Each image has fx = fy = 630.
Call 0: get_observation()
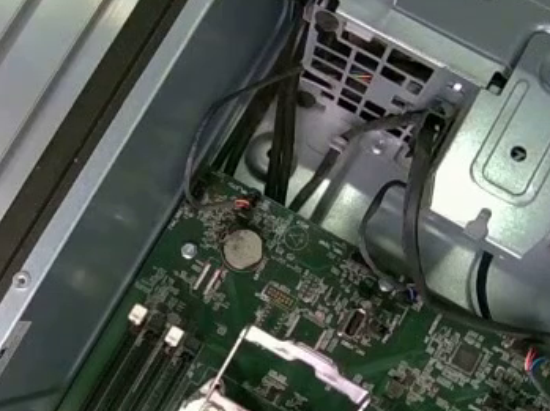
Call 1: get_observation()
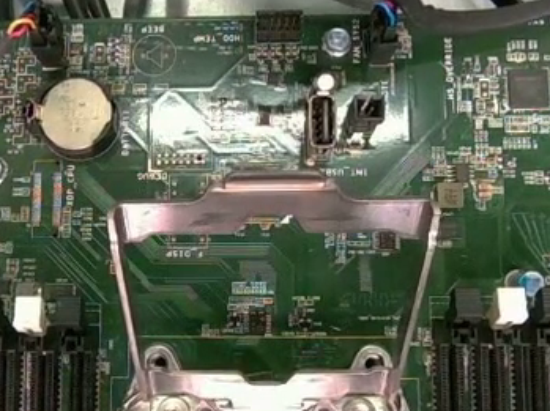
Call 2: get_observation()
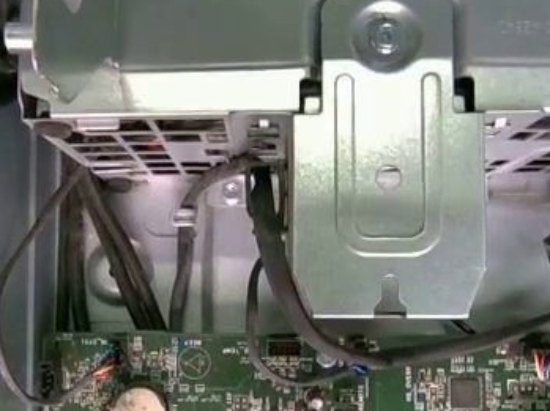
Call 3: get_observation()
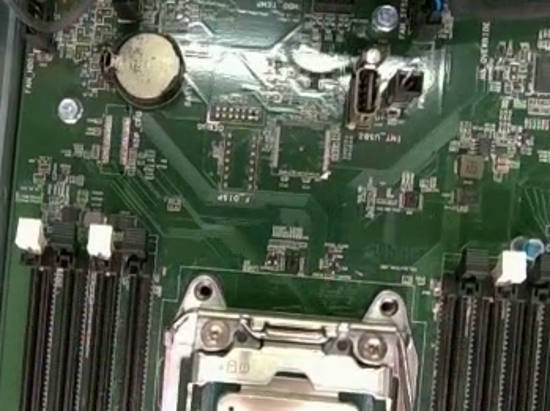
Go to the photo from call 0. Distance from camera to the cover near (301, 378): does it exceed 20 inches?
no

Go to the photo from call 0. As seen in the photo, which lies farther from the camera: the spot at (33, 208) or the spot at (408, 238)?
spot at (408, 238)

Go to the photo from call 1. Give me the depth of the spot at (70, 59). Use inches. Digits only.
6.9

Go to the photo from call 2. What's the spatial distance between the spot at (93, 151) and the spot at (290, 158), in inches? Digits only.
3.0

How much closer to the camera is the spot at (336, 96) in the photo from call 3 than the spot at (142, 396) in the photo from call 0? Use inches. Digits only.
4.0

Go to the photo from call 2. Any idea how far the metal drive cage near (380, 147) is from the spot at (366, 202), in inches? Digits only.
0.6

